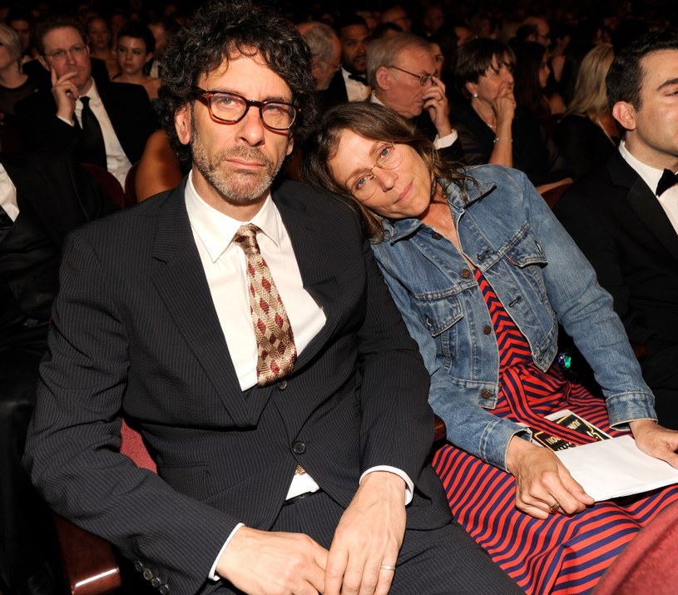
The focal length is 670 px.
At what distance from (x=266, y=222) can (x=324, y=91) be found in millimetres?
3512

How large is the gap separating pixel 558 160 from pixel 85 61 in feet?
10.6

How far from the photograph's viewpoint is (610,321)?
6.73 ft

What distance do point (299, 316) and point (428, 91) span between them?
263 cm

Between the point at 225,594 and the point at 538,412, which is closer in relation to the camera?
the point at 225,594

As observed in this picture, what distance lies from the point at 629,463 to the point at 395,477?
0.63m

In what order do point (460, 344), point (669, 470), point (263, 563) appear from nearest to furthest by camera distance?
point (263, 563), point (669, 470), point (460, 344)

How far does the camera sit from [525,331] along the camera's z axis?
205 centimetres

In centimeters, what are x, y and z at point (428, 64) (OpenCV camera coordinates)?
(56, -146, 420)

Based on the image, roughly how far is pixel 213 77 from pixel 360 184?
0.56 metres

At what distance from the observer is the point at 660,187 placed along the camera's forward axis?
2367mm

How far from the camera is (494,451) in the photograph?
1809 mm

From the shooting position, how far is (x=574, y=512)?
1583 mm

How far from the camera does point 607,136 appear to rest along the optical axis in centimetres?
405

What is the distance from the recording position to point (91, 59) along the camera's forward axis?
221 inches

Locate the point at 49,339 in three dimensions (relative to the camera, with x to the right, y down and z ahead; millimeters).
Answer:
(-699, 100, 1612)

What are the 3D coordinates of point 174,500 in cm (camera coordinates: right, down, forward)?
(-36, 45, 146)

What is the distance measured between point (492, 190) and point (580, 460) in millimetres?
887

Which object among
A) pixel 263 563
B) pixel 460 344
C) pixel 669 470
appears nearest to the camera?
pixel 263 563

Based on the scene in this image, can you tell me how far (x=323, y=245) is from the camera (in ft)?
6.15

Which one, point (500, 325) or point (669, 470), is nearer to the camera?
point (669, 470)

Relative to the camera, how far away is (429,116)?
438cm

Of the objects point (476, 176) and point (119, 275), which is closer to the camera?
point (119, 275)
